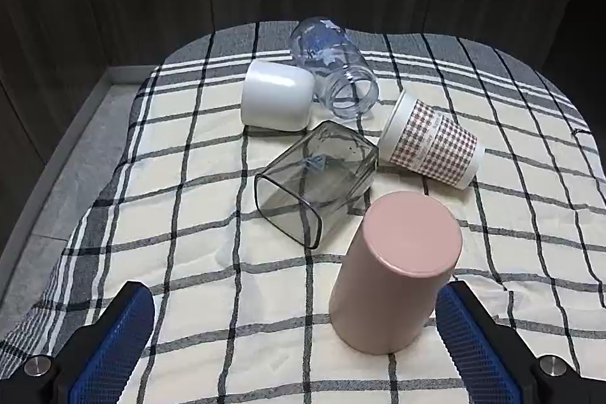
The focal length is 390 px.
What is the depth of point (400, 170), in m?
0.379
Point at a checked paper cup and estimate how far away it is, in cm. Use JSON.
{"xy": [430, 146], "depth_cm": 33.4}
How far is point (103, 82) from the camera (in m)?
1.171
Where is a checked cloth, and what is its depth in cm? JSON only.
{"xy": [236, 385], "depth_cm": 24.4}
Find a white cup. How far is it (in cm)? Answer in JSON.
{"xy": [277, 96], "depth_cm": 36.7}
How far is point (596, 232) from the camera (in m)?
0.327
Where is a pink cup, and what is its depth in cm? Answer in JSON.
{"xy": [395, 274], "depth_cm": 19.2}
